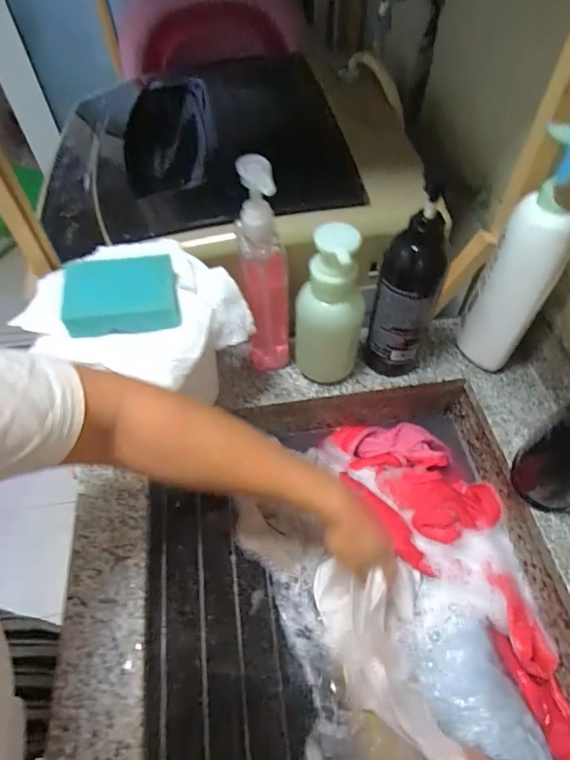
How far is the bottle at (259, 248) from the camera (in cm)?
48.4
